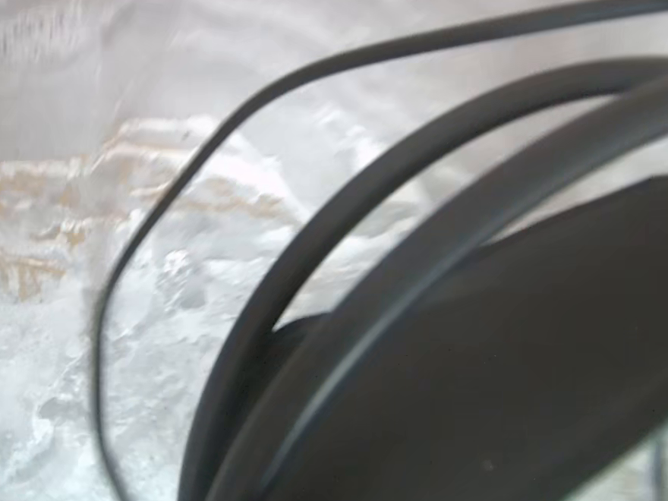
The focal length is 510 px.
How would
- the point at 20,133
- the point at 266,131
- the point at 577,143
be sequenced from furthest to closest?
the point at 266,131 > the point at 20,133 > the point at 577,143

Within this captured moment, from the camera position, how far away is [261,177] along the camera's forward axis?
186 mm

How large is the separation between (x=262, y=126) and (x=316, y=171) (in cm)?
2.7

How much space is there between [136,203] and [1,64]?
0.193 feet

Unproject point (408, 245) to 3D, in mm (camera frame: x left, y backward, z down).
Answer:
(-9, -75, -1)

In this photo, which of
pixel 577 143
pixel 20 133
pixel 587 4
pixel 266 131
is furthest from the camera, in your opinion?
pixel 587 4

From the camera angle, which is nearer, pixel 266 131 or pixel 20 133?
pixel 20 133

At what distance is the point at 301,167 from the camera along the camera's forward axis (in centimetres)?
19.4

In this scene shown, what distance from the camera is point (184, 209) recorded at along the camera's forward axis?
0.564 ft

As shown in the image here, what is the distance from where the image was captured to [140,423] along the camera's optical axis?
0.548ft

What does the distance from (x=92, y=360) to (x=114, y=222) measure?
0.044 meters

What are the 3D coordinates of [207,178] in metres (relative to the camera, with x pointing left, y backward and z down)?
(0.045, -0.175, -0.024)

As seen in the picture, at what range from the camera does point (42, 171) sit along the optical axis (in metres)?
0.147

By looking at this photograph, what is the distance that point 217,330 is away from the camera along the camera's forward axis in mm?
180

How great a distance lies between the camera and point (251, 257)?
0.186 meters

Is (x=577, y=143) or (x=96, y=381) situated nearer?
(x=577, y=143)

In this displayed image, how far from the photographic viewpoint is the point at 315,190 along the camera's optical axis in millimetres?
197

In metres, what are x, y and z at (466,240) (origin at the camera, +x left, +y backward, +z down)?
(-0.015, -0.070, -0.001)

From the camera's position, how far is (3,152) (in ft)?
0.462

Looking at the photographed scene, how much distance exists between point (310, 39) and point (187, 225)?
0.260ft

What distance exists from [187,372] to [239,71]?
0.102m

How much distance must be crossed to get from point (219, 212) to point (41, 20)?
0.083 meters

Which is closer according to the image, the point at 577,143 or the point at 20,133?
the point at 577,143
